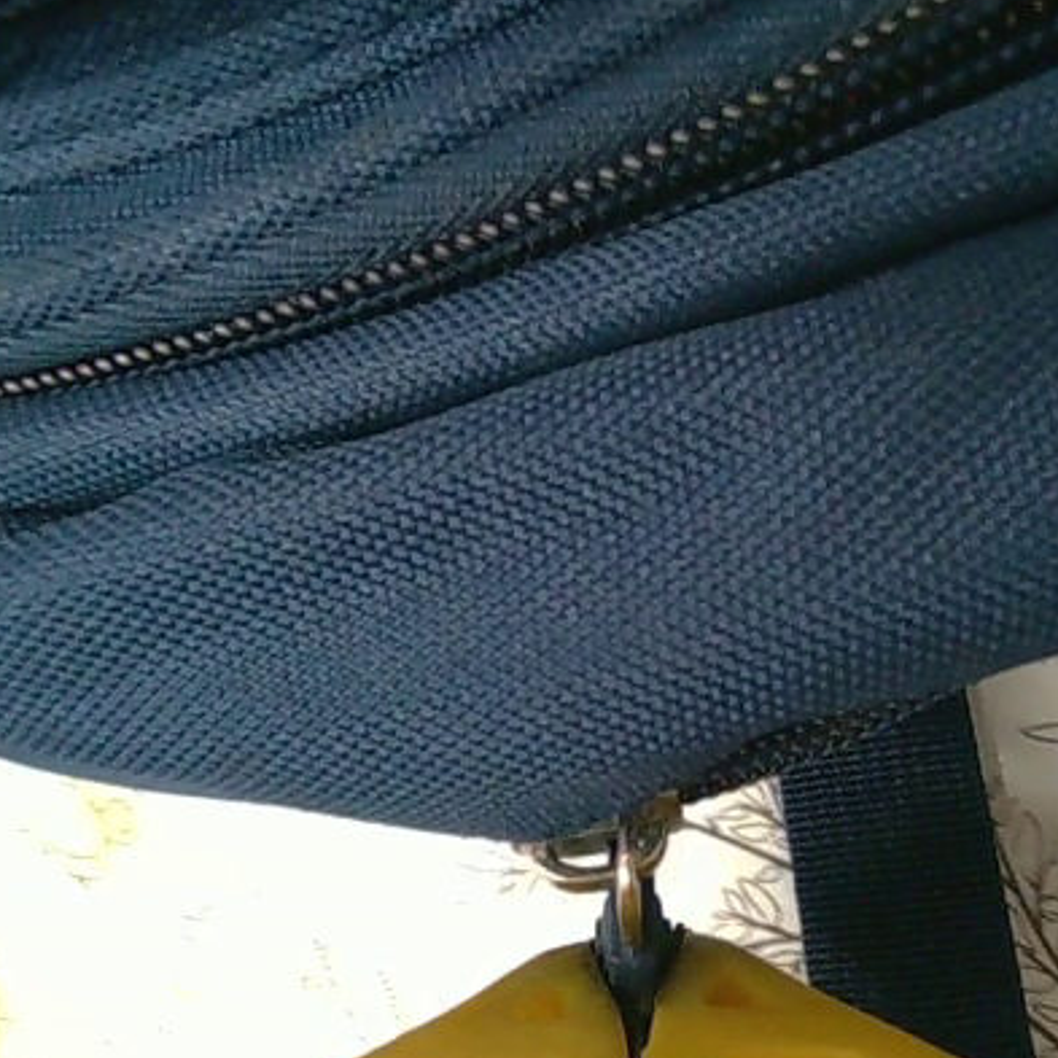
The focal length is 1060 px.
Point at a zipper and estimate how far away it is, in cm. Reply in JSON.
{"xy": [983, 30], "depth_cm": 8.4}
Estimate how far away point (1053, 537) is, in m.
0.083
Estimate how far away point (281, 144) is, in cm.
9.7
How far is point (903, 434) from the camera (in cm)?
8.4
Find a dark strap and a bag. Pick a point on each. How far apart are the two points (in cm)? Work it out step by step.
Dark strap: at (908, 932), depth ≈ 11.9 cm
Bag: at (362, 240), depth ≈ 9.5 cm
Difference in the image plane ≈ 9.0 cm
Depth difference = 11.9 - 9.5 = 2.4 cm
Distance = √(difference in the image plane² + depth difference²) = √(9.0² + 2.4²) = 9.3 cm
